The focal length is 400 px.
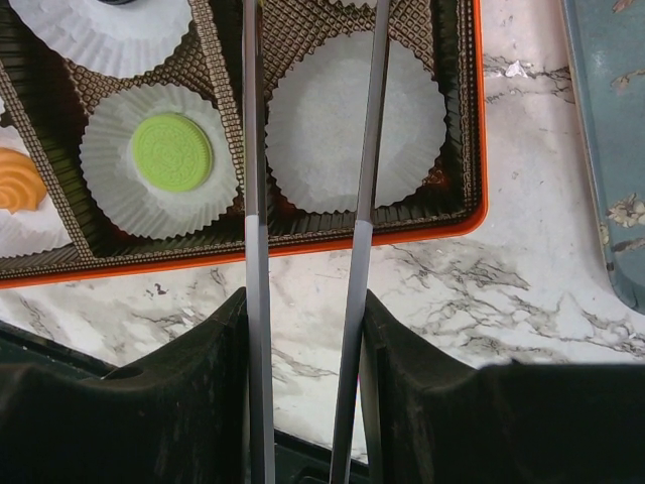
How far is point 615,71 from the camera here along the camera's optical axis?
7.39 inches

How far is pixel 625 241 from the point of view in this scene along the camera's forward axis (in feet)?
0.74

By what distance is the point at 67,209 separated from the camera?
20.7cm

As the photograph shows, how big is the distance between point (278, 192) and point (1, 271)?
0.17 m

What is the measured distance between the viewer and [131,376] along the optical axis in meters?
0.07

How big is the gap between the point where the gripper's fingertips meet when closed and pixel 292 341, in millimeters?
150

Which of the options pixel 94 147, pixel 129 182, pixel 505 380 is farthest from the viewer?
pixel 129 182

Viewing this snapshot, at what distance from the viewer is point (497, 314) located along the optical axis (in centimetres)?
26.0

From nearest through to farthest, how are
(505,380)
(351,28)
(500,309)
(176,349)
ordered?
(505,380) → (176,349) → (351,28) → (500,309)

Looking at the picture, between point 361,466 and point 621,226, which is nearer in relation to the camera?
point 621,226

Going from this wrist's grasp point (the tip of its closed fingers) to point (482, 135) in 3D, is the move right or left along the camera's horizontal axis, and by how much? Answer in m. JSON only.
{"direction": "right", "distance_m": 0.069}

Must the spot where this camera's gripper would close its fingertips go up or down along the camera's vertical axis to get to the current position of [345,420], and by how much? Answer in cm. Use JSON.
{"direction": "down", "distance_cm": 3.6}

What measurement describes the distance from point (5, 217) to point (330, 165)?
0.22 metres

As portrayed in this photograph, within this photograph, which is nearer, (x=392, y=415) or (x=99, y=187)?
(x=392, y=415)

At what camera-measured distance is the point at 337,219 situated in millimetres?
206

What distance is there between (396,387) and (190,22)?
0.638 feet

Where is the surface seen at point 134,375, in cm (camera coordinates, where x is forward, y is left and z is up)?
(6.8, 3.3, -2.3)

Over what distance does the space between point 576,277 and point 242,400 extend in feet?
0.75

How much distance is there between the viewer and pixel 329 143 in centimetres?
21.8

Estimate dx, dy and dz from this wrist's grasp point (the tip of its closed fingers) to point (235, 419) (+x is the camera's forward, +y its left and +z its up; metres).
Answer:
(-0.057, 0.015, -0.022)

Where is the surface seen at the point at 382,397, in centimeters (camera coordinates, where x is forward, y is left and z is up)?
(7.2, -1.0, -2.8)

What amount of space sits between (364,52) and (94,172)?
15.8cm

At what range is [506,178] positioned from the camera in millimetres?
221

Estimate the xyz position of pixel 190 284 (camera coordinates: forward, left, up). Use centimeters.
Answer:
(27.8, 9.5, -2.8)

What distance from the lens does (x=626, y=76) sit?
188mm

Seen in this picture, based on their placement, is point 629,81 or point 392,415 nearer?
point 392,415
